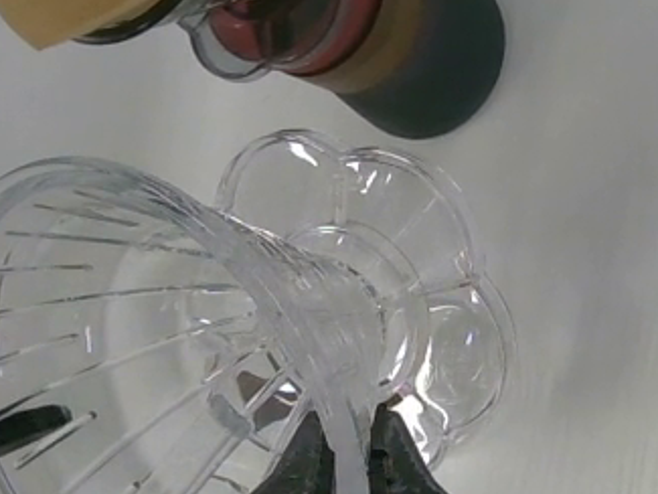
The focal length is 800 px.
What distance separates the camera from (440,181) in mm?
419

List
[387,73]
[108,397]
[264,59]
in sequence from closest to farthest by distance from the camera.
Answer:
[108,397] → [264,59] → [387,73]

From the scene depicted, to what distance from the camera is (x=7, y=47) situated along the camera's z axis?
64.8cm

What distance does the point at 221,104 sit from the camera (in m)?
0.514

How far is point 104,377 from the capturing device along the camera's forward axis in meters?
0.200

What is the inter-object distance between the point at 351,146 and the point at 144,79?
0.179 m

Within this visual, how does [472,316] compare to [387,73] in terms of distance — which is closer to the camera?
[387,73]

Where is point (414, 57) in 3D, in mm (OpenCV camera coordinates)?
(38, -83, 359)

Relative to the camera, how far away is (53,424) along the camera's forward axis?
19.3 cm

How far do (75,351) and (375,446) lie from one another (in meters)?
0.103

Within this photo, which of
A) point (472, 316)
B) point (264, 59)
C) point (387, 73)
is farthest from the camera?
point (472, 316)

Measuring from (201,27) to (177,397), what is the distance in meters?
0.184

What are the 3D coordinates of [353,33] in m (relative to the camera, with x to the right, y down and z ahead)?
(0.010, -0.084, 0.321)

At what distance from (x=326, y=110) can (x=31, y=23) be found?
9.21 inches

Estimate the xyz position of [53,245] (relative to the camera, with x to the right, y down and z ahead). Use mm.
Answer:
(-62, 0, 183)

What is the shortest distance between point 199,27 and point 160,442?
0.194 metres

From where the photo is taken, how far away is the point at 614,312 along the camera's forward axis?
0.364 m

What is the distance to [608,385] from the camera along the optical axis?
36.3 centimetres

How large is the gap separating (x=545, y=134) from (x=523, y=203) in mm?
35

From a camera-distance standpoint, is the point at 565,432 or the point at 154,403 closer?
the point at 154,403

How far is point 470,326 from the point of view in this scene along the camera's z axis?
40.1 centimetres

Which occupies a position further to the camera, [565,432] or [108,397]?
[565,432]

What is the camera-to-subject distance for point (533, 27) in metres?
0.396
